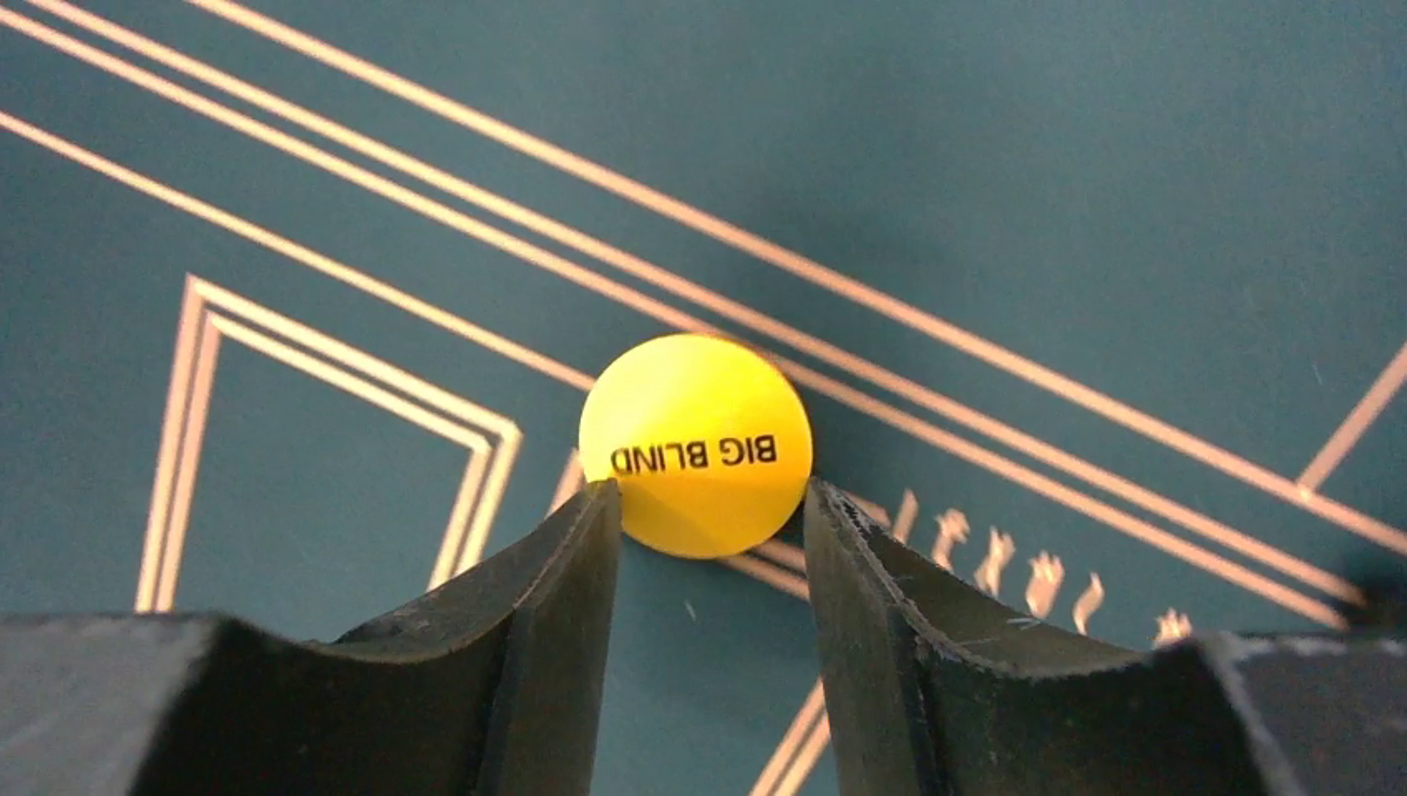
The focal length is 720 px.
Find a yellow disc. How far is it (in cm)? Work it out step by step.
Position in the image: (696, 430)
Edge pixels: (629, 350), (766, 537)
Span in pixels = √((766 − 629)² + (537 − 350)²) = 232 px
True span ≈ 4.6 cm
Depth = focal length × true span / span in pixels = 720 × 4.6 / 232 = 14.3 cm
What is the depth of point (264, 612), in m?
0.179
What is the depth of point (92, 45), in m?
0.141
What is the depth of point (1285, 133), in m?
0.119
